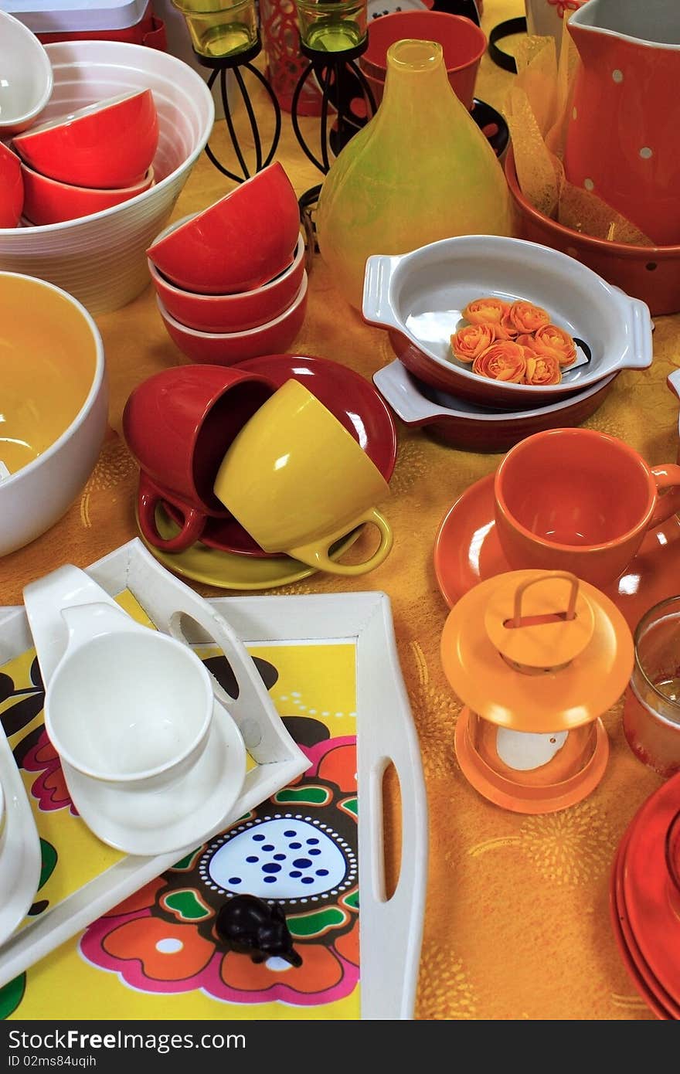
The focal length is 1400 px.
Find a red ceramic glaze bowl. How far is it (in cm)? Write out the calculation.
Position in the image: (476, 418)
Edge pixels: (382, 395), (586, 418)
Size in pixels = √((586 - 382)² + (418 - 395)²) = 205 px
Physical size ≈ 14.4 cm
Distance = focal length × physical size / size in pixels = 1400 × 14.4 / 205 = 98.3 cm
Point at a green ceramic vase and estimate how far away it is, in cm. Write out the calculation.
Position in the image: (408, 173)
Edge pixels: (348, 300), (440, 46)
Size in pixels = √((440 - 348)² + (300 - 46)²) = 270 px
Physical size ≈ 20.4 cm
Distance = focal length × physical size / size in pixels = 1400 × 20.4 / 270 = 105.8 cm
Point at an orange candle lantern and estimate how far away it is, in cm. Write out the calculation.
Position in the image: (534, 686)
Edge pixels: (530, 811), (538, 570)
Size in pixels = √((538 - 530)² + (811 - 570)²) = 241 px
Physical size ≈ 13.3 cm
Distance = focal length × physical size / size in pixels = 1400 × 13.3 / 241 = 77.3 cm
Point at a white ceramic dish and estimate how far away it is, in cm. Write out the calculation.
Position in the image: (509, 278)
Edge pixels: (365, 291), (651, 334)
Size in pixels = √((651 - 365)² + (334 - 291)²) = 289 px
Physical size ≈ 21.5 cm
Distance = focal length × physical size / size in pixels = 1400 × 21.5 / 289 = 104.2 cm
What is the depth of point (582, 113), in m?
1.035
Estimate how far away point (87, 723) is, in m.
0.823
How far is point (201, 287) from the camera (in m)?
1.003
